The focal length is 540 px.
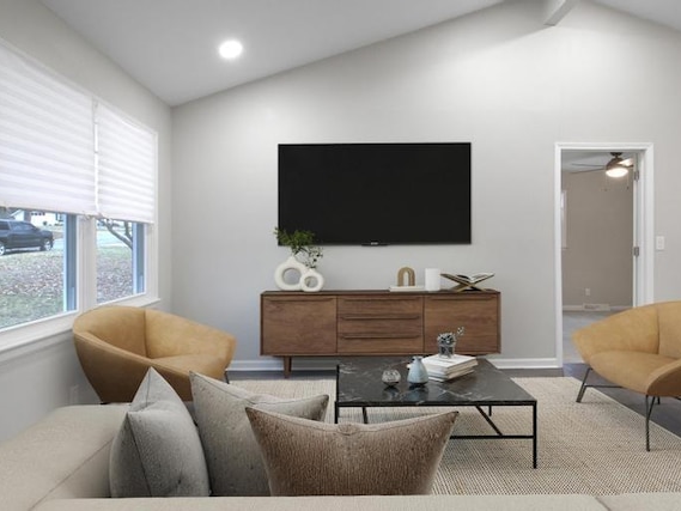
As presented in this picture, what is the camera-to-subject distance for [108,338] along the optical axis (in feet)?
10.3

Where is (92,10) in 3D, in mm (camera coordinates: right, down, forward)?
(-1369, -1356, 3003)

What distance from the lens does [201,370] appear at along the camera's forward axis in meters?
3.06

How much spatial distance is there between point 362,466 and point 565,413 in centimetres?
293

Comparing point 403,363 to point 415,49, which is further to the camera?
point 415,49

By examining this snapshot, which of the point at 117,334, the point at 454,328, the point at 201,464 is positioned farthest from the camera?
the point at 454,328

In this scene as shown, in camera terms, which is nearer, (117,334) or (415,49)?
(117,334)

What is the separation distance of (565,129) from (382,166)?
5.48ft

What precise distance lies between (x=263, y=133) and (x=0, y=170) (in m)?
2.60

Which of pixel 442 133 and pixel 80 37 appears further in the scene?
pixel 442 133

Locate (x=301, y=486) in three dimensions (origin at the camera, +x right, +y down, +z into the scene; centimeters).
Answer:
(-7, 42, 98)

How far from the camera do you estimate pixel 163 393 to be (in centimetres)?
128

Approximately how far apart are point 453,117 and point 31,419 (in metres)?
3.90

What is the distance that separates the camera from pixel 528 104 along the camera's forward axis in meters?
4.83

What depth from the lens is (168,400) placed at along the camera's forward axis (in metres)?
1.25

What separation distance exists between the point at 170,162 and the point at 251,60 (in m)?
1.19

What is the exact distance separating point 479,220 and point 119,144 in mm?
3012

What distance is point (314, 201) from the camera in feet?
15.8

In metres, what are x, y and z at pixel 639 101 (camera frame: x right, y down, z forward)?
(2.67, -1.38, 4.82)

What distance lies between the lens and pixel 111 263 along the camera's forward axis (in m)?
3.86

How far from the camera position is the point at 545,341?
483cm

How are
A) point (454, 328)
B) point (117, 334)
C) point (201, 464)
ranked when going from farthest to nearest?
1. point (454, 328)
2. point (117, 334)
3. point (201, 464)

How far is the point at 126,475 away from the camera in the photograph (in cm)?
104
